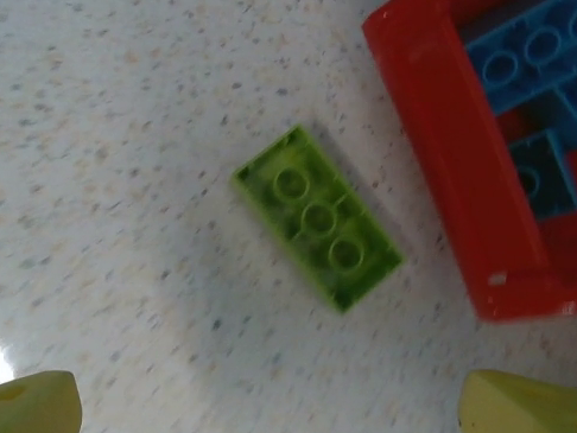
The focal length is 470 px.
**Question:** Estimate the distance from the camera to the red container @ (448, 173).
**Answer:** 16.7 centimeters

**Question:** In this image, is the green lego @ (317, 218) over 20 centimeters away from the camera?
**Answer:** no

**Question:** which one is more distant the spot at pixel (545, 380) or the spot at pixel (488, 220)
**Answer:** the spot at pixel (545, 380)

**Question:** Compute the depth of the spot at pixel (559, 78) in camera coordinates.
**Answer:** 17.8 centimeters

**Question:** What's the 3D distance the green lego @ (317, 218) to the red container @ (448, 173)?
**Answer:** 4.8 centimeters

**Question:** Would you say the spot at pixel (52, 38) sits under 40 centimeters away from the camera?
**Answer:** yes

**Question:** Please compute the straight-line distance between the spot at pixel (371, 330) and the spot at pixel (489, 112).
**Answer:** 9.4 centimeters

